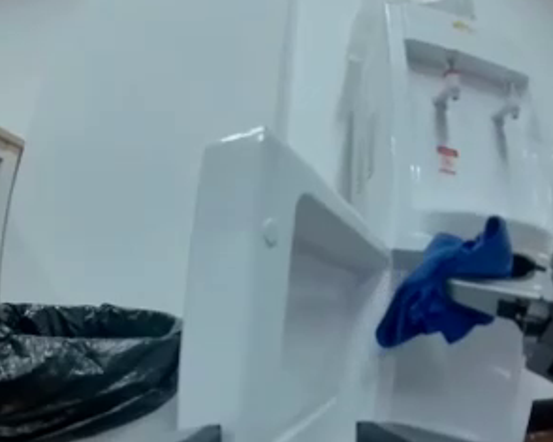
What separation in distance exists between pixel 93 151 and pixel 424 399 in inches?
27.57

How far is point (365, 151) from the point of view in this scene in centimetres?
52.4

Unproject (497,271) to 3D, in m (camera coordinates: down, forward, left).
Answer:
(0.038, 0.228, -0.210)

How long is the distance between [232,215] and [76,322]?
340mm

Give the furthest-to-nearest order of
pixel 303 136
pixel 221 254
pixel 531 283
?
pixel 303 136 > pixel 531 283 > pixel 221 254

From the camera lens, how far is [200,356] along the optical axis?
0.311 ft

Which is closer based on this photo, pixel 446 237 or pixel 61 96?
pixel 446 237

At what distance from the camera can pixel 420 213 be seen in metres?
0.339

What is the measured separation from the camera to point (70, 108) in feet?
1.695

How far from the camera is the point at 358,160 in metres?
0.584

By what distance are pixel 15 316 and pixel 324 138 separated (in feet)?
2.203

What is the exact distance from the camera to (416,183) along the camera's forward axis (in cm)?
38.4

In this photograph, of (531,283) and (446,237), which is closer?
(531,283)

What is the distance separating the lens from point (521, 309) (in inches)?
7.99

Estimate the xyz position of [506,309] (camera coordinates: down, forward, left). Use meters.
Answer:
(0.071, 0.212, -0.214)

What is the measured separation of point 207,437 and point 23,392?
0.153 m

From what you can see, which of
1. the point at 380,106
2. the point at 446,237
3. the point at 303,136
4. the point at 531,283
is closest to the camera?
the point at 531,283

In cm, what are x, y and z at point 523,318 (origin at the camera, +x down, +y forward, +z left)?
(7.8, 20.3, -23.1)

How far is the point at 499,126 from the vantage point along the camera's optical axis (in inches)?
16.27

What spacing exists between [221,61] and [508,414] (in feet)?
2.571

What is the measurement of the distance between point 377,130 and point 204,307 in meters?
0.450

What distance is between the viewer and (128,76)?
0.520 meters

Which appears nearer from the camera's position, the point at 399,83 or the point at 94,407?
the point at 94,407
